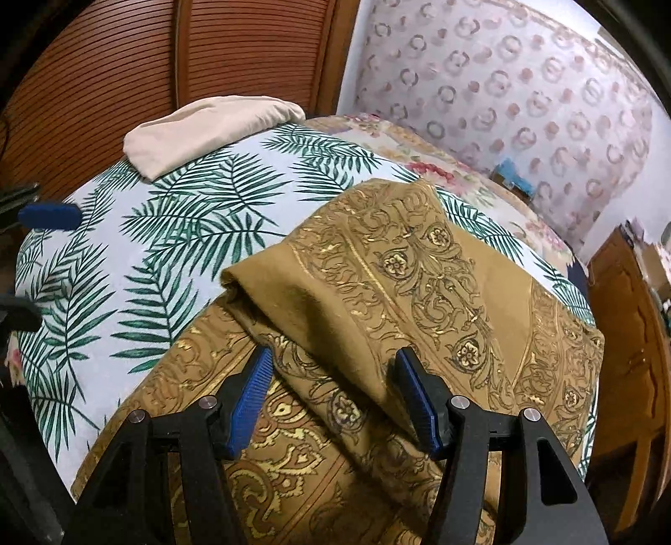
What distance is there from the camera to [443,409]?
71mm

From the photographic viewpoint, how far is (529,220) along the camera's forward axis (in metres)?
0.892

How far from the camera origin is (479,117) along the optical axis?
4.265ft

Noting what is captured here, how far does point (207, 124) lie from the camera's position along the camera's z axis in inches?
10.07

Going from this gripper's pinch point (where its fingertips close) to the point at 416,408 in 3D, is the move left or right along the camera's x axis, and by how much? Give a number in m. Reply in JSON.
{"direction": "right", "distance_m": 0.027}

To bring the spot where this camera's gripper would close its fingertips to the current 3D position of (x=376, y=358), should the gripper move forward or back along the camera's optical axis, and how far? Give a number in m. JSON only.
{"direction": "back", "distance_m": 0.023}

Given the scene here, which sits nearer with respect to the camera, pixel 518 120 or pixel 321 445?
pixel 321 445

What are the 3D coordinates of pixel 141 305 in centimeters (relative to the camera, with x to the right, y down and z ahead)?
(-13.0, 1.3, 14.1)

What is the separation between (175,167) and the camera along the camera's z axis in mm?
241

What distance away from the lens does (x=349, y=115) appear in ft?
3.660

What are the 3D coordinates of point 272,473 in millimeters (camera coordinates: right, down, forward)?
(-25, 77, 85)

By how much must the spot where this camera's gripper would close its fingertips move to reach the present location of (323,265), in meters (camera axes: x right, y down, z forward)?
(-0.006, -0.047, 0.005)

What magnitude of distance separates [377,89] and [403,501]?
2.284 meters

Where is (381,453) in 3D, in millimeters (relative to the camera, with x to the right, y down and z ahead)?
(20, 70, 92)

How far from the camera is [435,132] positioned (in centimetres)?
158.0

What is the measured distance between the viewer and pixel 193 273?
0.163 metres

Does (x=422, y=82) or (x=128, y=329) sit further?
(x=422, y=82)

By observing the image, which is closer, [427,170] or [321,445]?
[321,445]

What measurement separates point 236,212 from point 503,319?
22.9 centimetres

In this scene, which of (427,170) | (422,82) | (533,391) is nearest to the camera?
(533,391)

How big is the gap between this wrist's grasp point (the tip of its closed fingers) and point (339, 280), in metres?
0.039

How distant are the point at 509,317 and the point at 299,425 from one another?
0.524 ft

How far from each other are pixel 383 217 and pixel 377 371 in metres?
0.104

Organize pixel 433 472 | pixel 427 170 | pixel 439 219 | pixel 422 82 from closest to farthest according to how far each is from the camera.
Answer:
1. pixel 433 472
2. pixel 439 219
3. pixel 427 170
4. pixel 422 82

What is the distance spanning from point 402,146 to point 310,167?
3.231 ft

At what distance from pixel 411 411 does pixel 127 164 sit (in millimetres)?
404

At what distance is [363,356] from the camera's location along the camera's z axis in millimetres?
104
